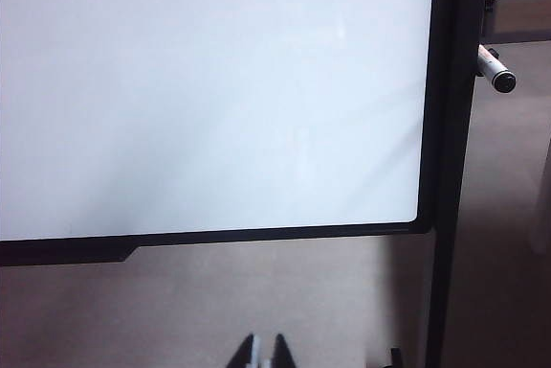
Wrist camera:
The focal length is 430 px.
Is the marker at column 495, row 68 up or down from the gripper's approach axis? Down.
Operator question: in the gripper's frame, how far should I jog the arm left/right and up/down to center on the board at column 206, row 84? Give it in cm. Left 8.7 cm; down 5.6 cm.
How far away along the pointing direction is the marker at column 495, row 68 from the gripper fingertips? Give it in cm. About 28.0 cm.
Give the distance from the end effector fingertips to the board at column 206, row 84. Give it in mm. About 324 mm.
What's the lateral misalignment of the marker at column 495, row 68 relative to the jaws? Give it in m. Right 0.154 m.
